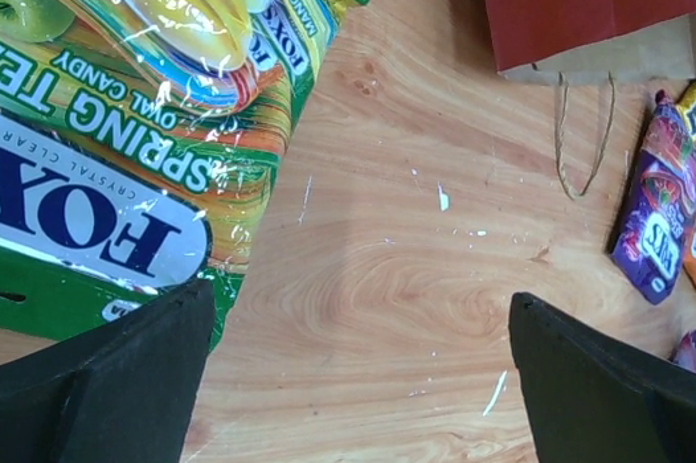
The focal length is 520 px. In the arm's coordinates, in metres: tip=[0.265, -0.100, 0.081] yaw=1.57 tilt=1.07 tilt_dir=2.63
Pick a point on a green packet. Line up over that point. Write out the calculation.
Green packet: at (129, 54)
Spot straight below the gripper: (233, 274)
Error right in the picture ≈ -0.052 m
Error up in the picture ≈ 0.068 m
Picture right, in the arm's axes = (cos(yaw), sin(yaw)) = (cos(1.57), sin(1.57)) = (0.001, 1.000)
Picture up, in the arm's axes = (-sin(yaw), cos(yaw)) = (-1.000, 0.001)
Move = error right × picture right + error up × picture up = -0.052 × (0.001, 1.000) + 0.068 × (-1.000, 0.001) = (-0.068, -0.052) m
New position = tip + move = (0.265, -0.100) + (-0.068, -0.052) = (0.197, -0.152) m
Distance to move = √((-0.068)² + (-0.052)²) = 0.086 m
Lined up before moving (within 0.02 m)? 0.086 ≥ 0.02, so no
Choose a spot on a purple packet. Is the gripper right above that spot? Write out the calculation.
Purple packet: at (666, 189)
Spot straight below the gripper: (233, 274)
Error right in the picture ≈ 0.396 m
Error up in the picture ≈ 0.060 m
Picture right, in the arm's axes = (cos(yaw), sin(yaw)) = (cos(1.57), sin(1.57)) = (0.001, 1.000)
Picture up, in the arm's axes = (-sin(yaw), cos(yaw)) = (-1.000, 0.001)
Move = error right × picture right + error up × picture up = 0.396 × (0.001, 1.000) + 0.060 × (-1.000, 0.001) = (-0.060, 0.396) m
New position = tip + move = (0.265, -0.100) + (-0.060, 0.396) = (0.205, 0.296) m
Distance to move = √((-0.060)² + 0.396²) = 0.401 m
Lined up (within 0.02 m)? 0.401 ≥ 0.02, so no
